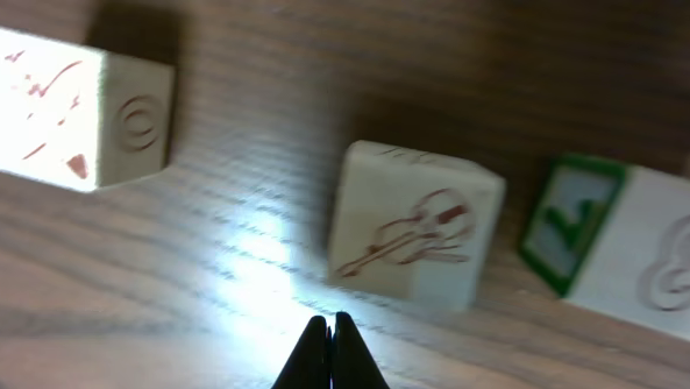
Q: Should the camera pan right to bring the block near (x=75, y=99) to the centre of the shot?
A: no
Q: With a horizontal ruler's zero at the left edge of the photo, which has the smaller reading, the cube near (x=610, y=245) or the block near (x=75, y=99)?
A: the block
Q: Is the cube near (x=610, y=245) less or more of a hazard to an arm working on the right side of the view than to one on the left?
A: more
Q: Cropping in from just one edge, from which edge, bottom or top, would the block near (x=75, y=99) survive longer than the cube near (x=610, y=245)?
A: bottom
